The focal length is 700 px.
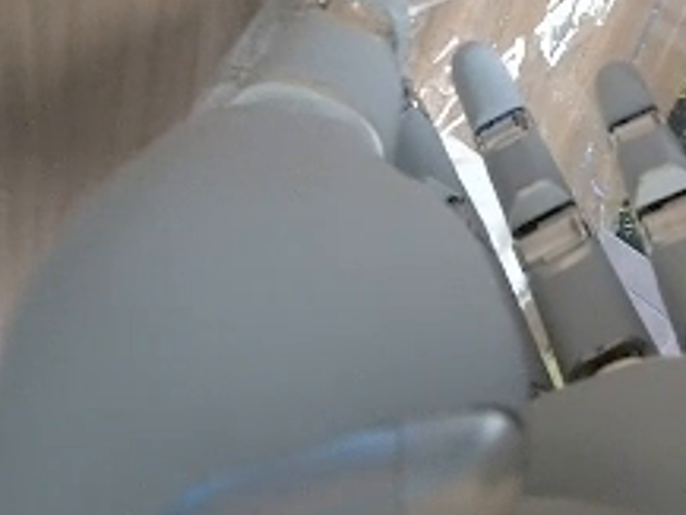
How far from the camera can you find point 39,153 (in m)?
0.146

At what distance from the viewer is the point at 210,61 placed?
0.528 ft

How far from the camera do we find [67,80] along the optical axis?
14.0 cm

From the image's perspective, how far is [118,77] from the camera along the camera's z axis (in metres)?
0.148

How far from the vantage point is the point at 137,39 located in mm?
145

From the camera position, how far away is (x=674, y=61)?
562mm

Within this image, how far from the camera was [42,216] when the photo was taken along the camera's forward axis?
15.5 cm
